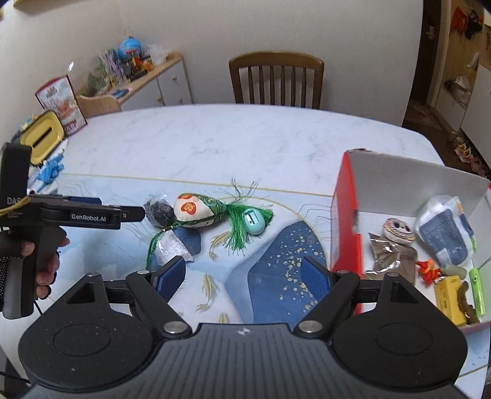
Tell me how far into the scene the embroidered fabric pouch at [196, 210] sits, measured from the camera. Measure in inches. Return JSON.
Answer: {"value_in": 12.2}
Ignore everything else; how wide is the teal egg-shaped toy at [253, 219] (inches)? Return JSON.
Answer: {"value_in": 1.1}
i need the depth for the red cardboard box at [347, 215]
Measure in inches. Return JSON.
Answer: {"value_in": 8.9}
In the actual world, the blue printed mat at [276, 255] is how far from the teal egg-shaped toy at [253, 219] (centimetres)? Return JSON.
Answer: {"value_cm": 5.8}
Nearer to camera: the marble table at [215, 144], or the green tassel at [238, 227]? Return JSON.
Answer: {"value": "green tassel"}
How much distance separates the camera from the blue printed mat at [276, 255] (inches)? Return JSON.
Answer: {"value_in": 11.8}
